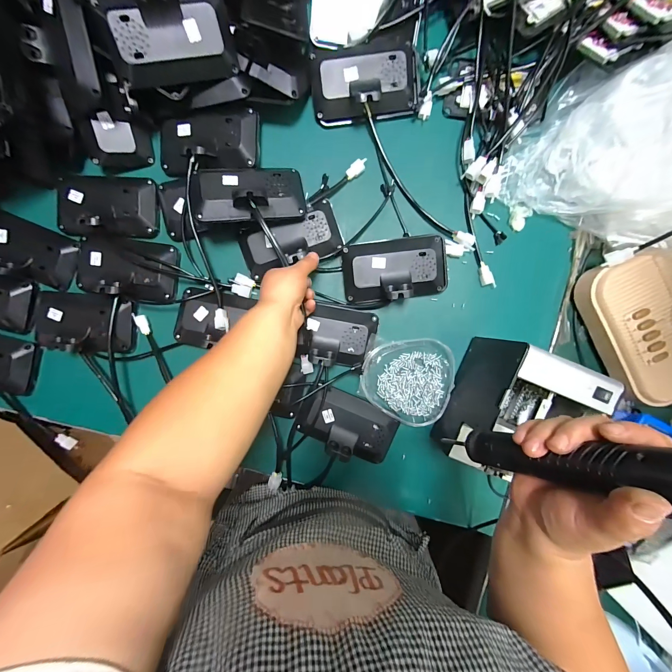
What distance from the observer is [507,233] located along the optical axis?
1.546 ft

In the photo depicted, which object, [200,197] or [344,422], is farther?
[344,422]

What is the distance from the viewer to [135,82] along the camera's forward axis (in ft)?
1.278

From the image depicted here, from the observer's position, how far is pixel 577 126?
1.369 ft

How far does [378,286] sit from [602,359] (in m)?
0.385

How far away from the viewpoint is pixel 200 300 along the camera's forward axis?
463mm

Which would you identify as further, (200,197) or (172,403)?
(200,197)

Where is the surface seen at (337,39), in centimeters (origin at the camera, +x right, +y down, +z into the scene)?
(0.2, -45.4, 44.6)

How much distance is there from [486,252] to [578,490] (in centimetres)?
36.9

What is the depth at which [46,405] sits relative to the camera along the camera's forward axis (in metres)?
0.525

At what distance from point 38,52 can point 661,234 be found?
88.6 centimetres

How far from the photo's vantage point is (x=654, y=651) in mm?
480

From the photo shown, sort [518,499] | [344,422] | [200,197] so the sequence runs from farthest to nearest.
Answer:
1. [344,422]
2. [200,197]
3. [518,499]

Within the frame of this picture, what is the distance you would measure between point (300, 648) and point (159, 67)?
628mm

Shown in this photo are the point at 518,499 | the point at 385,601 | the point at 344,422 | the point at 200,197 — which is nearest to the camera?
the point at 385,601

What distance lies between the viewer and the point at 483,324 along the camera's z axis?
1.605ft

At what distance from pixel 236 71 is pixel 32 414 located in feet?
2.119

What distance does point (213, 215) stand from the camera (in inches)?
16.19

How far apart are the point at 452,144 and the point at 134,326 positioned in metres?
0.605

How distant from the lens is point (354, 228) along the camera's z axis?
1.555ft

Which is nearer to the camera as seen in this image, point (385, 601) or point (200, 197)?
point (385, 601)

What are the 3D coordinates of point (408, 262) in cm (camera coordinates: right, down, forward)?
(11.2, -11.4, 44.7)

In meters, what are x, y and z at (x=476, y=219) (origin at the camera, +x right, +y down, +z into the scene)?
(0.228, -0.188, 0.470)
